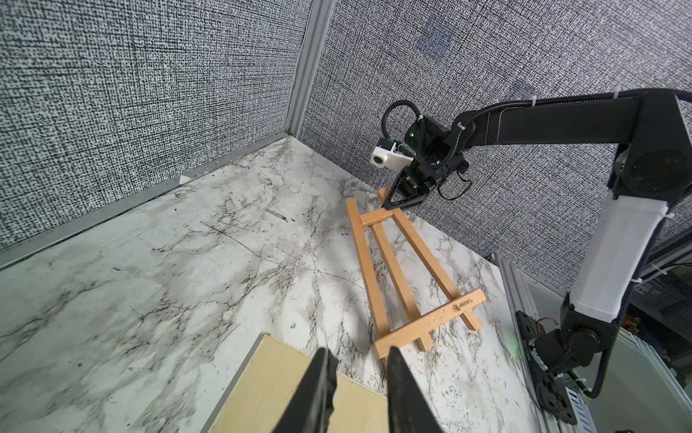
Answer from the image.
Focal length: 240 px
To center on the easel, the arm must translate right.
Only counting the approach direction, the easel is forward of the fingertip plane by 16.9 cm.
